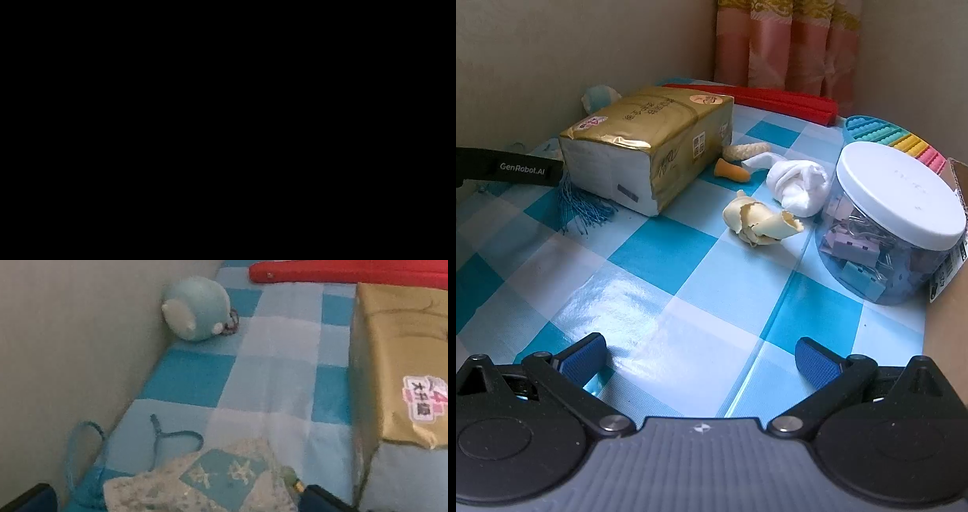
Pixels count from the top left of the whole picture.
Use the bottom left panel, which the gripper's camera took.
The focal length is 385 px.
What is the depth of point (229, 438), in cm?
20.3
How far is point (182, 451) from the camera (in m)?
0.199
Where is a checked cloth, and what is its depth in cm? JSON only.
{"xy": [287, 371], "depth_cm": 24.2}
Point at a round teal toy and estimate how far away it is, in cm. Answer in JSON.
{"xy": [197, 307], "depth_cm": 25.8}
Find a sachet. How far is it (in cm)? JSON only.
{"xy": [202, 497], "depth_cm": 14.7}
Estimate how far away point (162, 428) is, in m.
0.216
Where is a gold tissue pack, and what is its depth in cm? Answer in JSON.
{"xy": [446, 386], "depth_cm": 12.1}
